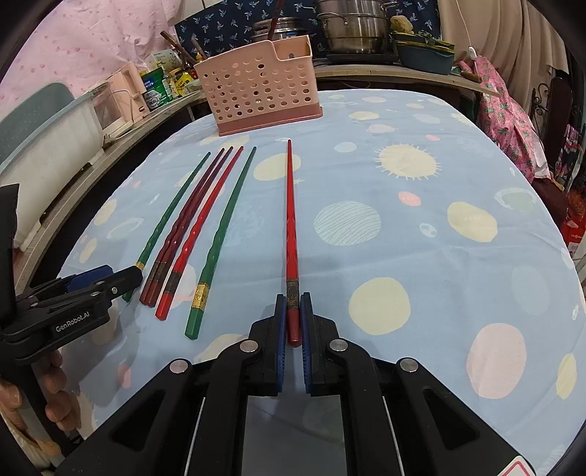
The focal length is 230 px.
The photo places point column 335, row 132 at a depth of 0.268 m.
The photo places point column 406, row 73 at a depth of 0.475 m.
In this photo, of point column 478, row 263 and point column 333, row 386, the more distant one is point column 478, row 263.
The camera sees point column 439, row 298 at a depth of 0.111 m.
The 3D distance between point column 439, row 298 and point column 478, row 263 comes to 0.044 m.
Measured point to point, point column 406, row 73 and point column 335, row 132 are 0.517 m apart.
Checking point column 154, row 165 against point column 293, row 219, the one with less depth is point column 293, row 219.
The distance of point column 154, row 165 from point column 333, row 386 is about 0.456 m.
